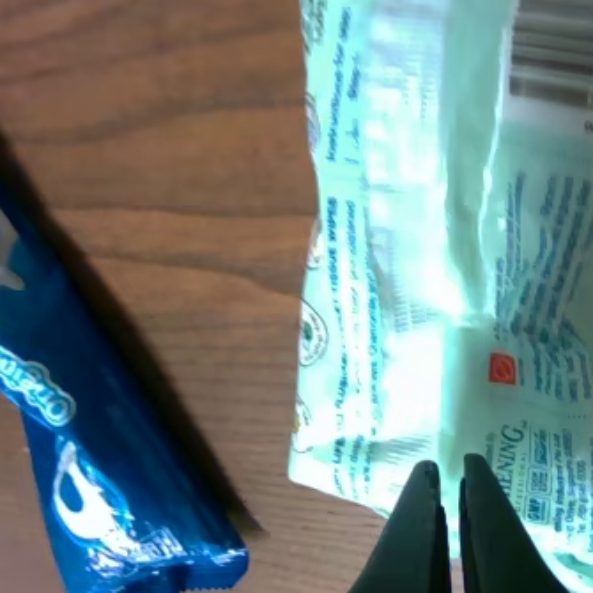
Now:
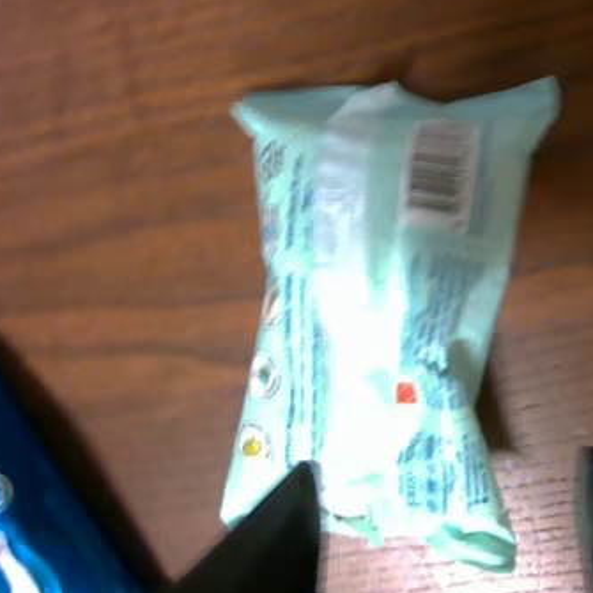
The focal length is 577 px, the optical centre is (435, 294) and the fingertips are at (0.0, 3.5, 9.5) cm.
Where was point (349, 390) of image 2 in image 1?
[420, 362]
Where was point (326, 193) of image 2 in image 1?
[379, 75]
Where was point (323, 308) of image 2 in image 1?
[379, 249]
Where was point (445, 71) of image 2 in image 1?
out of view
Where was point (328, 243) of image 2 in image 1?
[383, 154]
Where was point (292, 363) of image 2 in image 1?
[343, 321]
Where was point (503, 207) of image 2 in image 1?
out of view
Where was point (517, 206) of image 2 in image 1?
out of view
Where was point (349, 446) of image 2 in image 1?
[421, 433]
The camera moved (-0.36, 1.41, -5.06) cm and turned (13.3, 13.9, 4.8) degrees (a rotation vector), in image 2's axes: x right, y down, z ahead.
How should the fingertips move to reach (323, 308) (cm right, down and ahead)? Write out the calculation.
In image 1: (379, 249)
Lens distortion: small
Corrected for the turn = (379, 249) rotated by (-13.3, -13.9, -4.8) degrees = (231, 397)
Parallax in x = 231 - 323 = -92 px
Pixels from centre = 231 - 435 = -204 px
Depth = (focal length · move right - pixels from centre · move ahead) / parallax = (577 · (-0.36) - (-204) · (-5.06)) / (-92) = (-207.72 - 1032.24) / (-92) = -1239.96 / (-92) = 13.5 cm
Right of the camera = (x - centre x) · depth / focal length = (323 - 435) · 13.5 / 577 = -2.6 cm
Down from the camera = (y - centre y) · depth / focal length = (308 - 294) · 13.5 / 577 = 0.3 cm
Offset = (right, down, depth) - fingertips = (-2.6, 0.3, 13.5) - (0.0, 3.5, 9.5) = (-2.6, -3.2, 4.0) cm
Would closing now pinch that exact spot? no
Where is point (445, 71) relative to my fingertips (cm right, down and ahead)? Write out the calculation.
In image 1: out of view, so can't triangulate
Depth ≈ 15.7 cm
Right of the camera = (x - centre x) · depth / focal length = (445 - 435) · 15.7 / 577 = 0.3 cm
Down from the camera = (y - centre y) · depth / focal length = (71 - 294) · 15.7 / 577 = -6.1 cm
Offset = (right, down, depth) - fingertips = (0.3, -6.1, 15.7) - (0.0, 3.5, 9.5) = (0.3, -9.6, 6.2) cm
Would closing now pinch that exact spot? no
